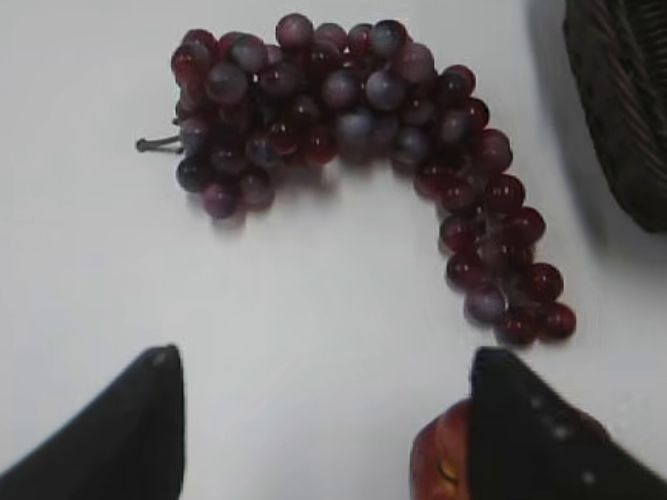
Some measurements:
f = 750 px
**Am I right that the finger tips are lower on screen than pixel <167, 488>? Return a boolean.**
False

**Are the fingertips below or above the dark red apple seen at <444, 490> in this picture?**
Above

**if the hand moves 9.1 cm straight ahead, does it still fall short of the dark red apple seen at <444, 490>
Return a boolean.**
True

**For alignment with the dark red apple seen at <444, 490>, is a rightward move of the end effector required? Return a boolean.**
True

